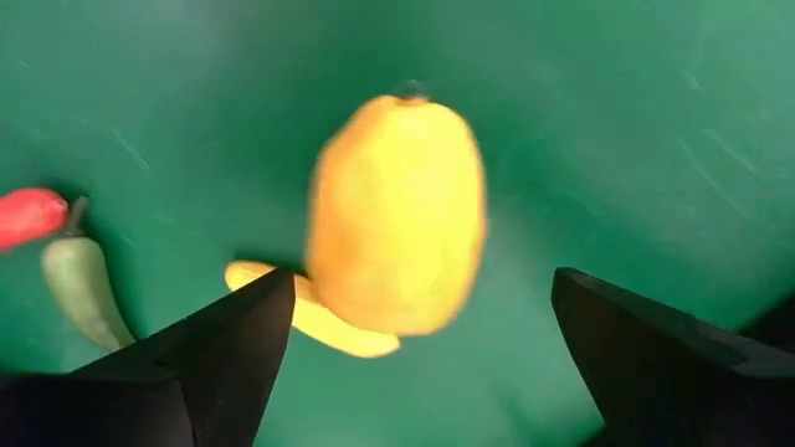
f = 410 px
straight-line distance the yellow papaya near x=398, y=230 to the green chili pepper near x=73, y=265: 11 centimetres
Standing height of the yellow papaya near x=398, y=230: 3 centimetres
